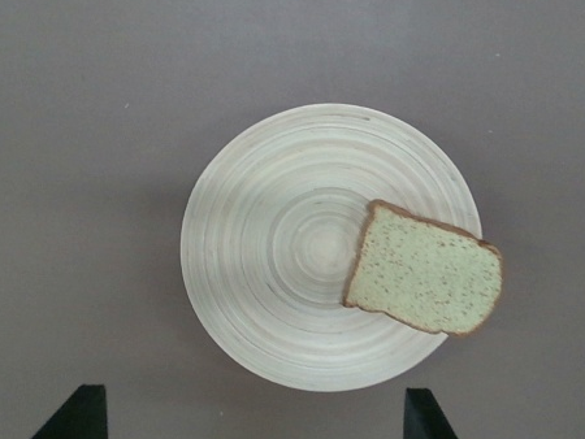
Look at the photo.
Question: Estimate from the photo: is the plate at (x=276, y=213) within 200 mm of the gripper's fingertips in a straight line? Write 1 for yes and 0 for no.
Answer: 0

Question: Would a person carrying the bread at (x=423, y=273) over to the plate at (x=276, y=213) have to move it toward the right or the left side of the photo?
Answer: left

